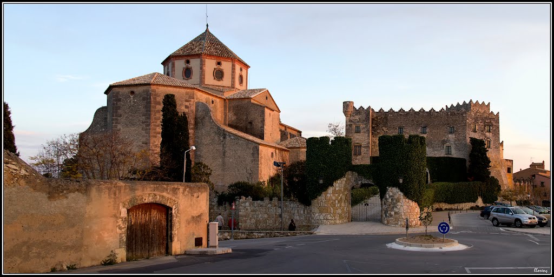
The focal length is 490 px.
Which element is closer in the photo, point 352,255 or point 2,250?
point 2,250

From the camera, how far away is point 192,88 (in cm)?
3956

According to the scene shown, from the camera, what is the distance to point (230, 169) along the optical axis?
3816cm

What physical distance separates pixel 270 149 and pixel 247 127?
18.1 feet

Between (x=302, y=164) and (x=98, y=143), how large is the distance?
15.4m

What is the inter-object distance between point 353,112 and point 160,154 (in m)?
32.5

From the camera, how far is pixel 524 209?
104 ft

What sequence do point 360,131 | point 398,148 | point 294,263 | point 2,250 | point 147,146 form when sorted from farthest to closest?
point 360,131, point 147,146, point 398,148, point 294,263, point 2,250

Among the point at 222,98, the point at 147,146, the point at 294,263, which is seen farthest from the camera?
the point at 222,98

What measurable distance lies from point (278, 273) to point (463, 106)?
53143 mm

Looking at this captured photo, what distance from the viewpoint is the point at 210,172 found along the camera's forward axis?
38.2 metres

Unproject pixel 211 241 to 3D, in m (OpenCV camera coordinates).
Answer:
(-2.29, 3.58, 17.20)

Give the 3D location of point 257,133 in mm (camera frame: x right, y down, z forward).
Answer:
(-1792, -491, 44781)

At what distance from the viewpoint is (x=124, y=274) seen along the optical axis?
12141mm

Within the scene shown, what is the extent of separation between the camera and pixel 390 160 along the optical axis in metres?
30.5

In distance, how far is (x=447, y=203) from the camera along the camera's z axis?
4862 centimetres

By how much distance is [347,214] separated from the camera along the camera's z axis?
32.0m

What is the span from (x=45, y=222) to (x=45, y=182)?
100 cm

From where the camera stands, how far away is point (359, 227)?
29.7m

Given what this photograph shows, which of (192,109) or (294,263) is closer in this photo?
(294,263)

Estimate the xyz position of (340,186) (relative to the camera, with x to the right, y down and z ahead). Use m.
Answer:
(4.03, 3.04, 31.52)

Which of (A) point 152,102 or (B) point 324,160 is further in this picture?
(A) point 152,102

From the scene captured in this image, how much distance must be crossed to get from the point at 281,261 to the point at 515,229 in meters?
19.4
